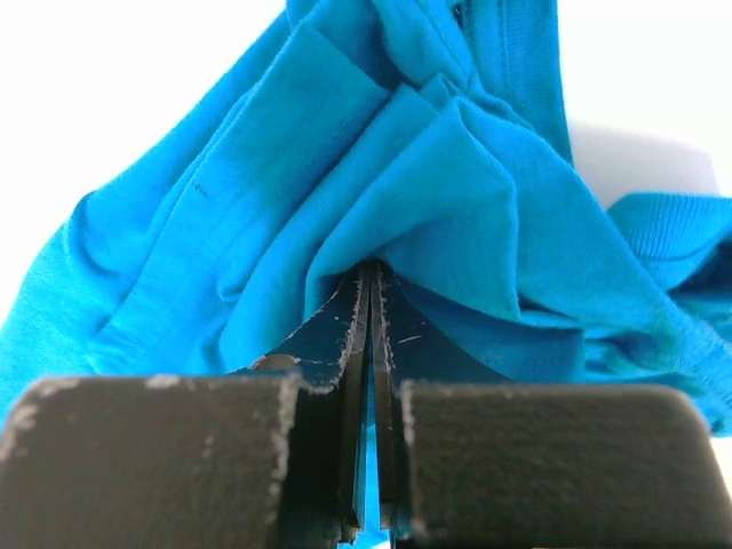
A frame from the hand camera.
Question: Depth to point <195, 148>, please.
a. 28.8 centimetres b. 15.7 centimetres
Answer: b

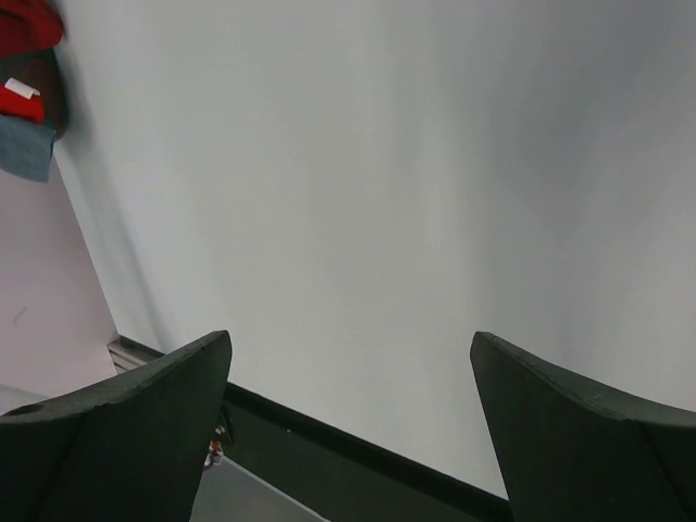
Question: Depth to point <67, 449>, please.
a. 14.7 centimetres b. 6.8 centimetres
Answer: b

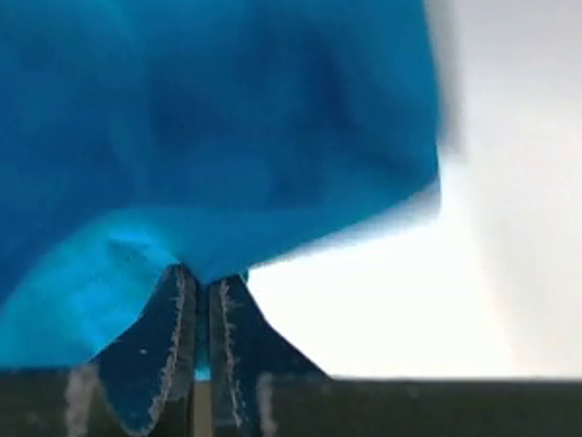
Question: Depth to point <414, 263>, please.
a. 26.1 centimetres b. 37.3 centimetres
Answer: a

